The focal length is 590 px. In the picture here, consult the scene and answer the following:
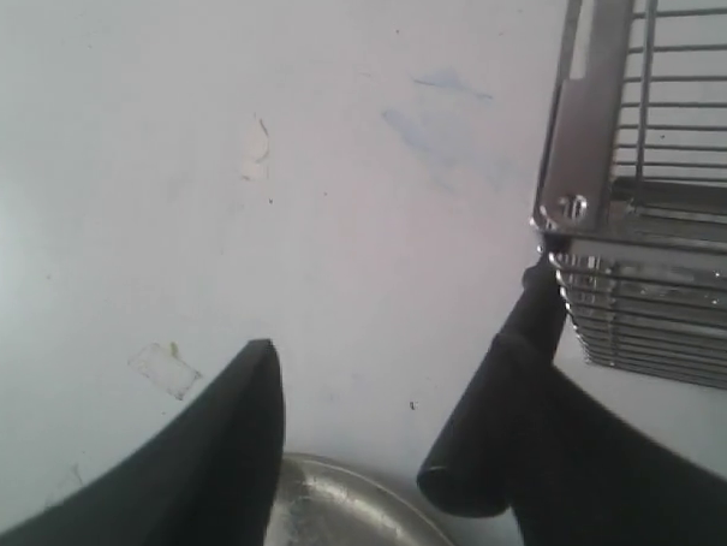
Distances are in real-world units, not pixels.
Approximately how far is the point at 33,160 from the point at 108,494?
20.55 inches

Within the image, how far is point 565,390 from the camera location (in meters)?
0.094

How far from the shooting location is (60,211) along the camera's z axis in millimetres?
482

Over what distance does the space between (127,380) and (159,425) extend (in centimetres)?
4.2

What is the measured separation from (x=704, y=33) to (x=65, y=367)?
0.479 metres

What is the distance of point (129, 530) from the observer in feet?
0.215

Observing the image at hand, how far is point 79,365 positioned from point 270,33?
295 millimetres

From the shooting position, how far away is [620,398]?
313 mm

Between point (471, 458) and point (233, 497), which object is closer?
point (233, 497)

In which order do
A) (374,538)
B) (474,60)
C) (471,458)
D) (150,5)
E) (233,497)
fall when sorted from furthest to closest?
(150,5) > (474,60) > (374,538) > (471,458) > (233,497)

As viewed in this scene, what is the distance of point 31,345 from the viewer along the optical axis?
0.440 metres

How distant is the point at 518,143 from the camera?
1.247 feet

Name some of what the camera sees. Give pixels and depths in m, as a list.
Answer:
- knife handle (492, 421): 0.099 m

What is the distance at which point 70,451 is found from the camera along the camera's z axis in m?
0.398

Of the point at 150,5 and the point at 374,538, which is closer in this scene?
the point at 374,538

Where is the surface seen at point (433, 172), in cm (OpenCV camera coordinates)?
(4.7, -6.7, 39.3)

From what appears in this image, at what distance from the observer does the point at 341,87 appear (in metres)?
0.442

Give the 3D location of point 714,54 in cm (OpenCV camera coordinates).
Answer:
(21.6, -13.5, 36.1)
